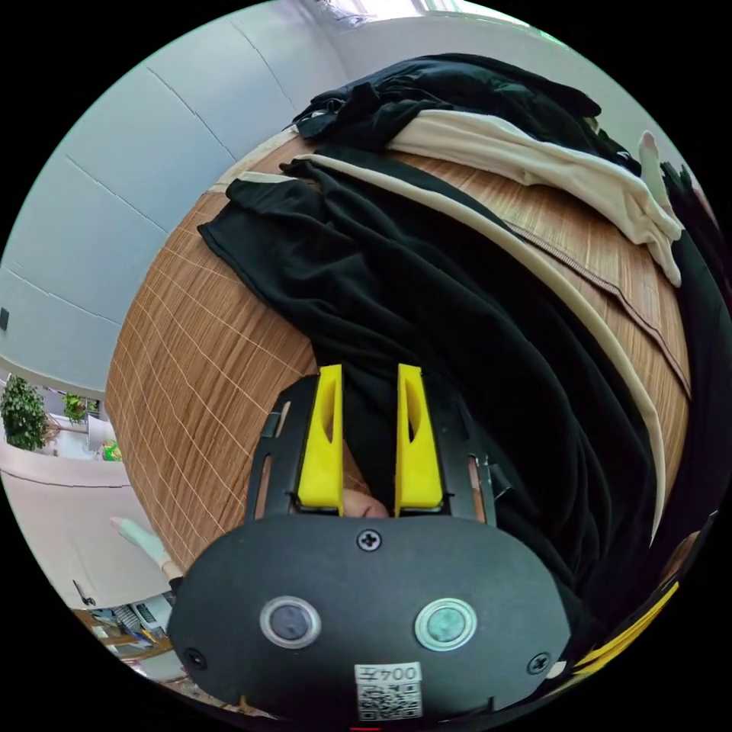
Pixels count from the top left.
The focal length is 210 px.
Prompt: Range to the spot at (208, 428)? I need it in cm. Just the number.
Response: 22.6

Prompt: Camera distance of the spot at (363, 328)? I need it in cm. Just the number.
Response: 19.0

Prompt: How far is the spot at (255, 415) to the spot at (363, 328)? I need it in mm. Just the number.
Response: 150

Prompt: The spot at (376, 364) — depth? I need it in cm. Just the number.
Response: 18.7

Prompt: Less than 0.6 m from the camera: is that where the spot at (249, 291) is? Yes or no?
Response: yes

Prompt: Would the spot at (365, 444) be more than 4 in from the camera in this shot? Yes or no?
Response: yes

